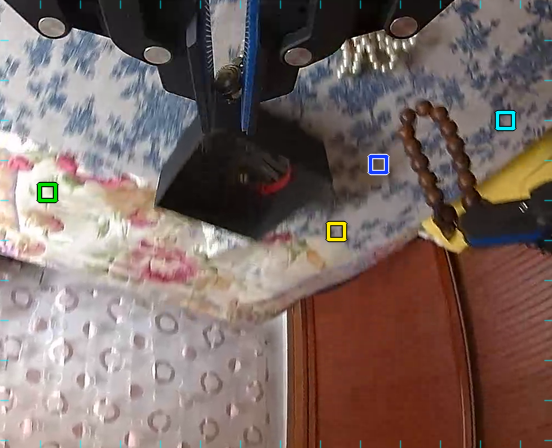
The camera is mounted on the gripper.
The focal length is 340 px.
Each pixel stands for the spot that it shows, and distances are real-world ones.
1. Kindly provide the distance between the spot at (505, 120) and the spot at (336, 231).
About 28.2 centimeters.
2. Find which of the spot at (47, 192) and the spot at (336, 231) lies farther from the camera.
The spot at (47, 192).
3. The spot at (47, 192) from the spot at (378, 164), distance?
About 86.3 centimeters.
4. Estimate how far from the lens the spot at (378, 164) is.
About 37.5 centimeters.
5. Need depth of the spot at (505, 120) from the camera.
About 31.6 centimeters.
